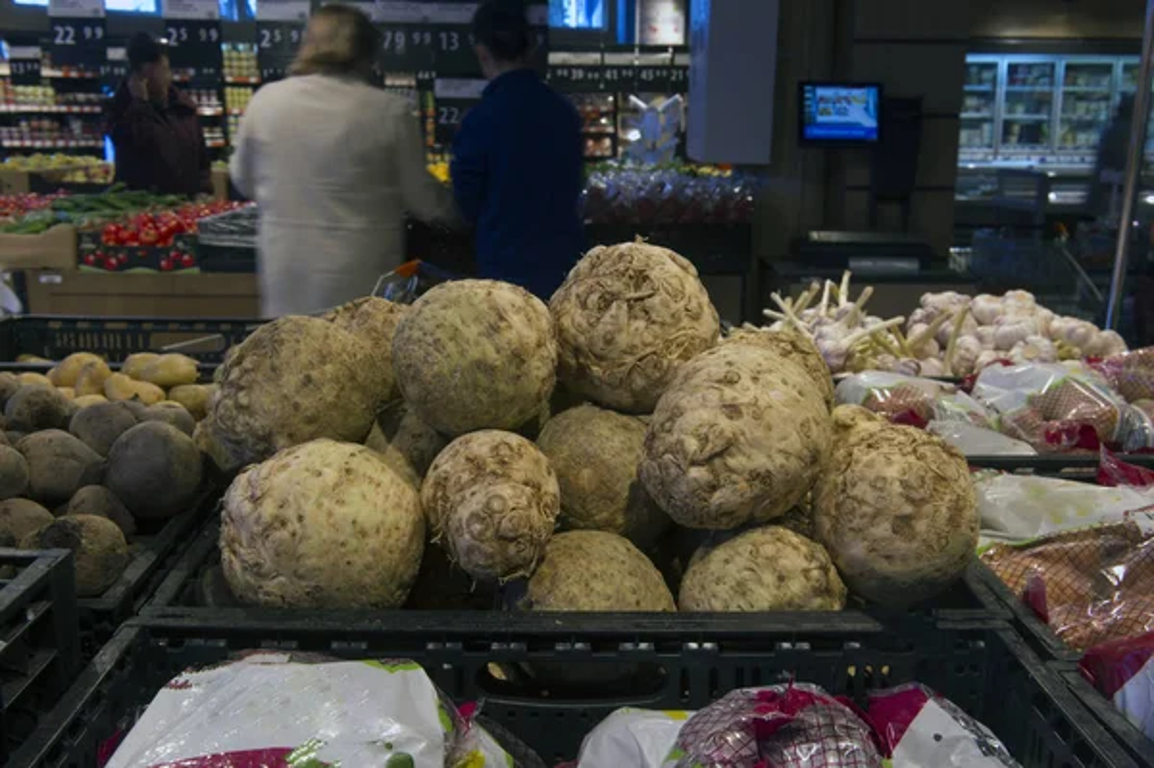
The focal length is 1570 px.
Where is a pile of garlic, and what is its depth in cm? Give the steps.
Pixel: (937, 333)
Endpoints: (772, 326), (1122, 341)
Apparent span = sqrt((1122 - 772)^2 + (341 - 326)^2) = 350 px
Real span: about 42.3 cm
Distance from the camera = focal length * real span / apparent span = 1570 * 42.3 / 350 = 189.7 cm
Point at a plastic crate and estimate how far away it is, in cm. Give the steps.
Pixel: (204, 580)
Endpoints: (158, 588), (1004, 611)
Apparent span = sqrt((1004 - 158)^2 + (611 - 588)^2) = 846 px
Real span: about 53.2 cm
Distance from the camera = focal length * real span / apparent span = 1570 * 53.2 / 846 = 98.7 cm
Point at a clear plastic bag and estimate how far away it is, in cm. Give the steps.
Pixel: (910, 399)
Endpoints: (837, 385), (989, 414)
Apparent span = sqrt((989 - 837)^2 + (414 - 385)^2) = 155 px
Real span: about 15.2 cm
Distance from the camera = focal length * real span / apparent span = 1570 * 15.2 / 155 = 154.0 cm
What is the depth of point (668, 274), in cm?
106.7
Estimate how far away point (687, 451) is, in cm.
94.0
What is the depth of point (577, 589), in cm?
94.6
